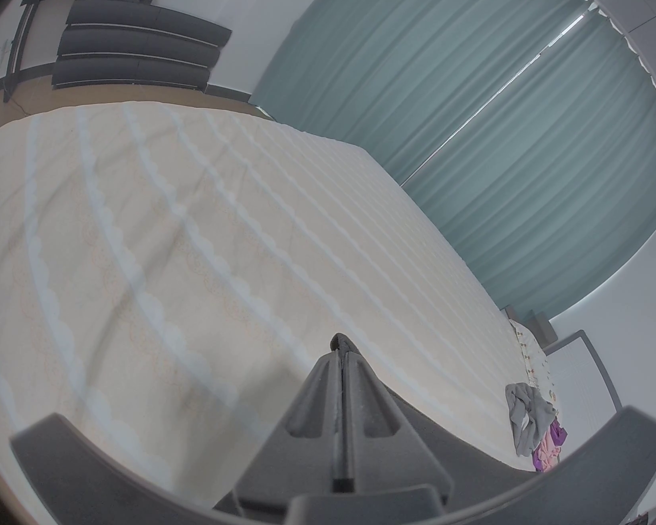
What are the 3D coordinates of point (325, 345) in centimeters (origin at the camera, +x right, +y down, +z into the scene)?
(-0.3, 9.2, 22.5)

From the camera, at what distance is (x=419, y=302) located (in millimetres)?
419

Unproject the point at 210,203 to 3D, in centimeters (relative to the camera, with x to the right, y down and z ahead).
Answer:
(-14.8, -7.1, 23.6)

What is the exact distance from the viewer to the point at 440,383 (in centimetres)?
30.2

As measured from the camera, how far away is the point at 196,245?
7.68 inches

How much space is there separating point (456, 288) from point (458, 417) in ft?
1.627

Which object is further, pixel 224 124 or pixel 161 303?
pixel 224 124

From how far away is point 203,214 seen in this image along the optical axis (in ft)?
0.728

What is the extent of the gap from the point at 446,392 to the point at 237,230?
41.7cm

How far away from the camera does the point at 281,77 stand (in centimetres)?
144.2

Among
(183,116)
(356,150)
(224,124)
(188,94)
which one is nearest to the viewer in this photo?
(183,116)

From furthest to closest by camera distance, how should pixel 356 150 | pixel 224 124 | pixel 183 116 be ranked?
pixel 356 150 > pixel 224 124 > pixel 183 116

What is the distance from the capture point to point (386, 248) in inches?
18.40

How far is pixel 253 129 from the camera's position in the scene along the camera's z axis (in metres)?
0.420

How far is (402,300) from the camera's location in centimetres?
38.2

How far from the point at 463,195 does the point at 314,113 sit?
131.7 cm

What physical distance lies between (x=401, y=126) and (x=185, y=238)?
150.1 cm

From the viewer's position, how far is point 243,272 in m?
0.215

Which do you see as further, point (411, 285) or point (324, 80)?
point (324, 80)

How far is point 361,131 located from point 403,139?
0.313 meters

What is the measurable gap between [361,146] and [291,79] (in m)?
0.935

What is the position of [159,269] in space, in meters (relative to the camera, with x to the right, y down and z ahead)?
(-0.151, 0.008, 0.158)
